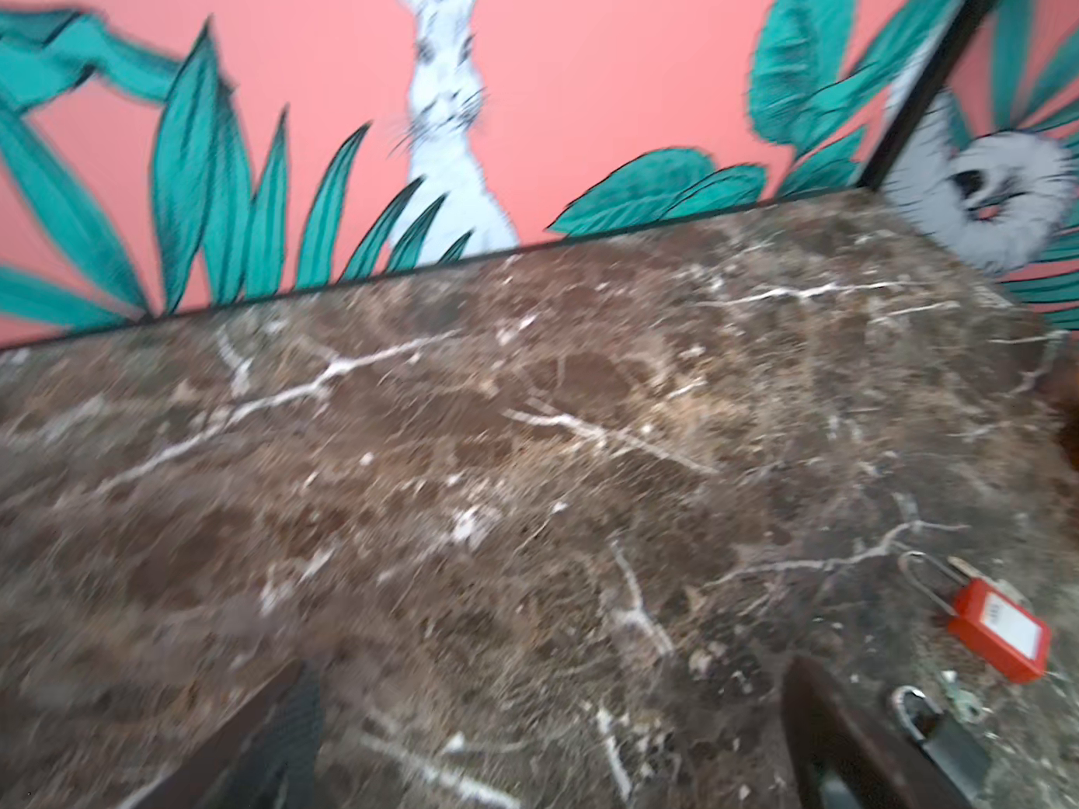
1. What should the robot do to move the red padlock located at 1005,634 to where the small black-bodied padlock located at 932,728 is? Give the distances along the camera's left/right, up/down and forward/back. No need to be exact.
0.07m left, 0.04m down, 0.03m back
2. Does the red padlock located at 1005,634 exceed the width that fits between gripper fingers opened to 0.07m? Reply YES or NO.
NO
